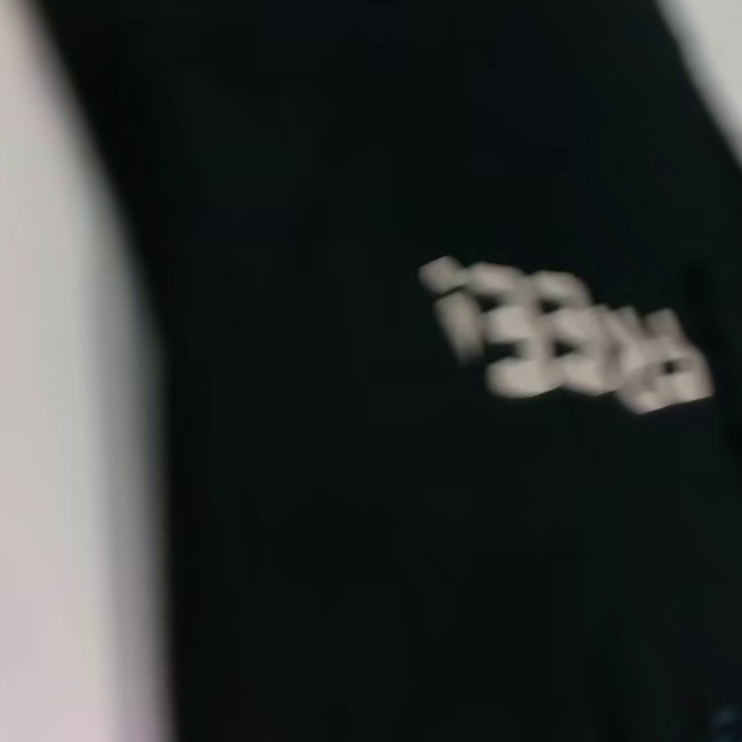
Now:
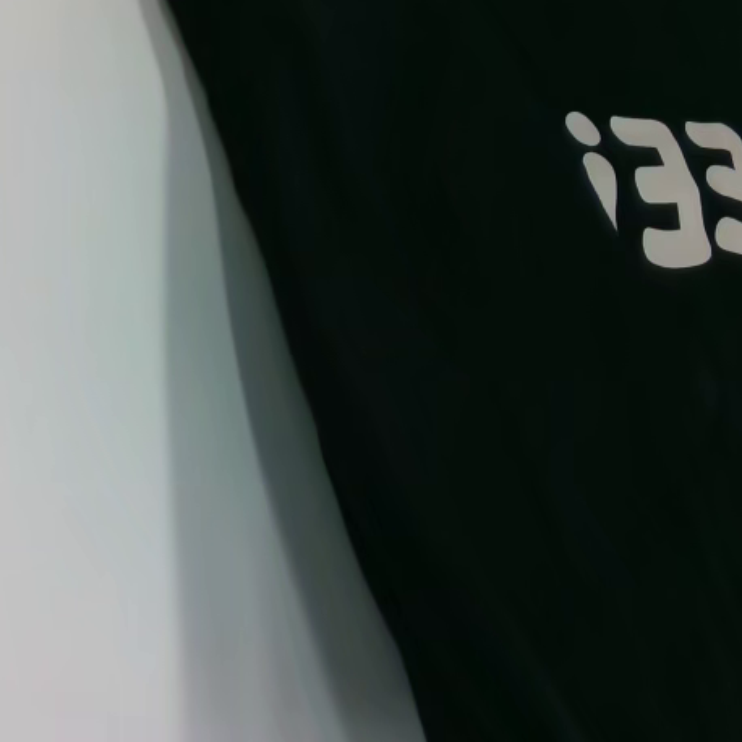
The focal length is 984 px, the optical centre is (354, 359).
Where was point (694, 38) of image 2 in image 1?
[547, 198]
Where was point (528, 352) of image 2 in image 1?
[392, 463]
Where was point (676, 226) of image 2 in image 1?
[525, 359]
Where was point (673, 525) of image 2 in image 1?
[512, 622]
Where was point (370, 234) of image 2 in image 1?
[258, 353]
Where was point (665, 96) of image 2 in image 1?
[520, 247]
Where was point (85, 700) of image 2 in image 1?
out of view
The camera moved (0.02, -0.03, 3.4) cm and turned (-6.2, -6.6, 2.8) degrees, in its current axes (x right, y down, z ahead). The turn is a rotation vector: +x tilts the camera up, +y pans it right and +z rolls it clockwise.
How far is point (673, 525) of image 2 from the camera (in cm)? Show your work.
In image 1: (512, 622)
Lens distortion: small
Corrected for the turn = (512, 622) rotated by (6.2, 6.6, -2.8) degrees = (636, 505)
Disparity in x = 636 - 673 = -37 px
Pixels from centre = 636 - 354 = 282 px
Depth = (focal length * move right - pixels from centre * move ahead) / disparity = (984 * 0.02 - 282 * 3.4) / (-37) = (19.68 - 958.8) / (-37) = -939.12 / (-37) = 25.4 cm
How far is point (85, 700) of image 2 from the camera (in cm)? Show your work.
In image 1: out of view, so can't triangulate
Estimated depth ~ 17.8 cm
